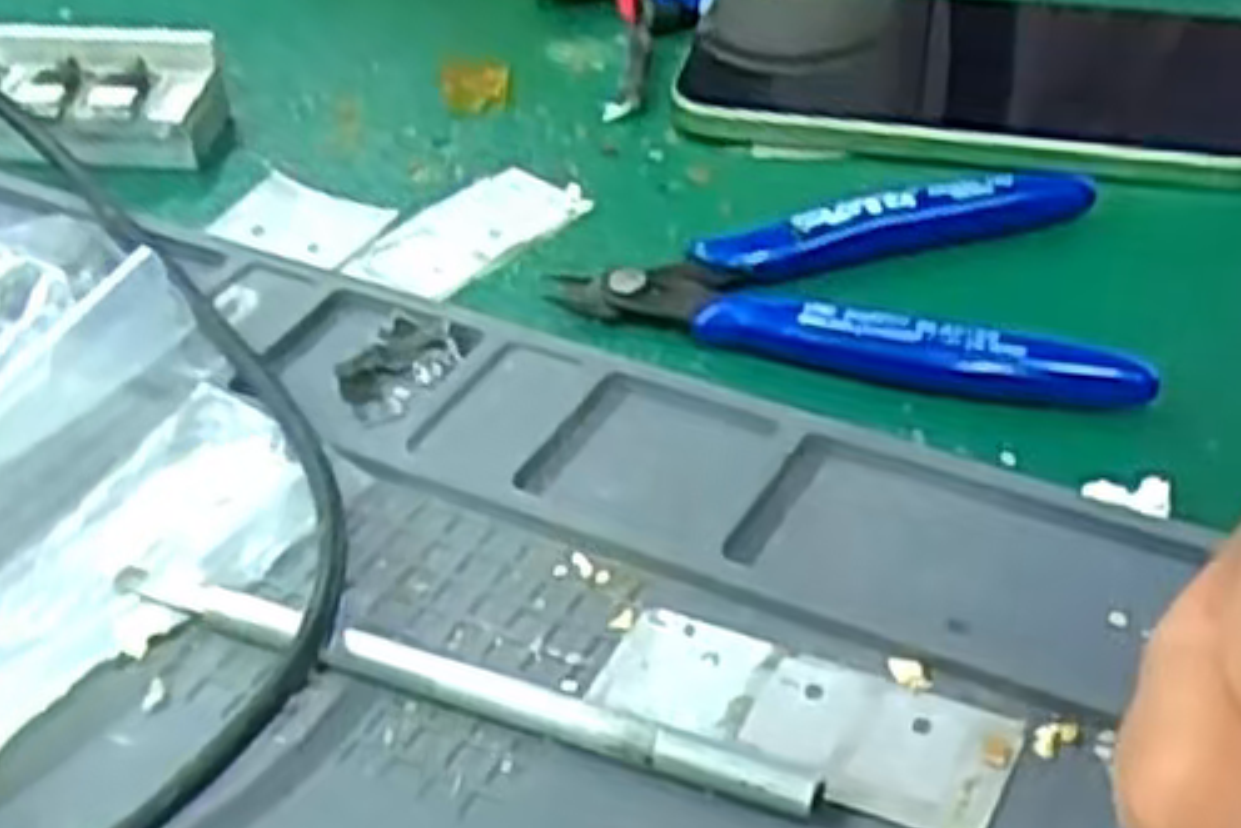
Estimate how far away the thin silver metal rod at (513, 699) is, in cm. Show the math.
Edges: (118, 580), (821, 804)
Actual size across the line of sight ≈ 12.4 cm
Apparent size = sqrt((821 - 118)^2 + (804 - 580)^2) = 738 px
Focal length ≈ 1700 px
Distance = focal length * actual size / apparent size = 1700 * 12.4 / 738 = 28.6 cm
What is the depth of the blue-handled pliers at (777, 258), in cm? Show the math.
Edges: (558, 281), (1158, 393)
Actual size across the line of sight ≈ 13.2 cm
Apparent size = sqrt((1158 - 558)^2 + (393 - 281)^2) = 610 px
Distance = focal length * actual size / apparent size = 1700 * 13.2 / 610 = 36.8 cm
